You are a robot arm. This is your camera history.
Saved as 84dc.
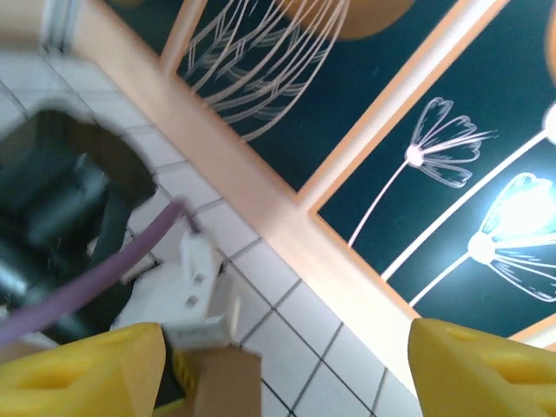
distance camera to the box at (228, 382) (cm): 23.3
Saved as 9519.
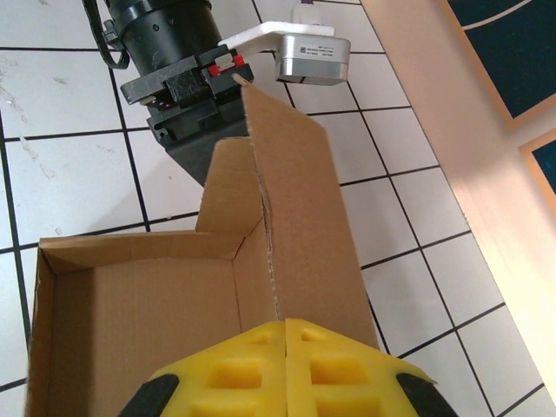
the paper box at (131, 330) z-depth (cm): 27.7
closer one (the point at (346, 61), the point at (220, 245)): point at (346, 61)
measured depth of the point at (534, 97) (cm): 36.9
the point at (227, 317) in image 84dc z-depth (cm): 20.8
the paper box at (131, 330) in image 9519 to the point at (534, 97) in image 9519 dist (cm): 46.3
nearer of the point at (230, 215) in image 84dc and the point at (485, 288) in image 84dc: point at (485, 288) in image 84dc
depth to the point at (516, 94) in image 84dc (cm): 38.6
